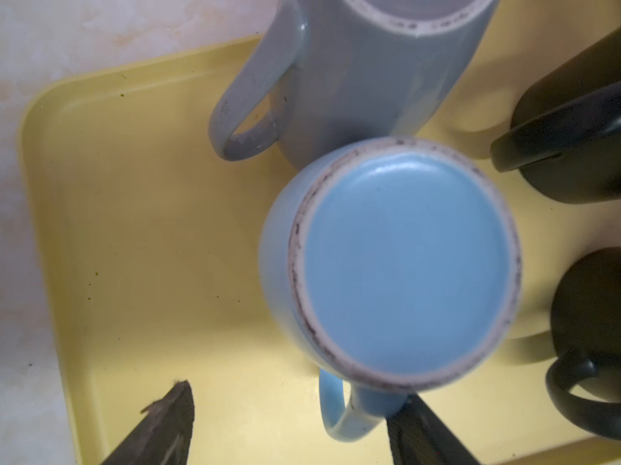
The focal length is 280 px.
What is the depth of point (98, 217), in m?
0.165
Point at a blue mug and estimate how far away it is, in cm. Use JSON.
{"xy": [393, 265], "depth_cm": 6.8}
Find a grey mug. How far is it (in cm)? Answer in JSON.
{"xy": [350, 79], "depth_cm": 8.6}
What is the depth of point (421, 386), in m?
0.066
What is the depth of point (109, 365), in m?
0.162
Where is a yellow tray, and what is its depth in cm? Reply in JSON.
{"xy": [140, 218], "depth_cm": 16.5}
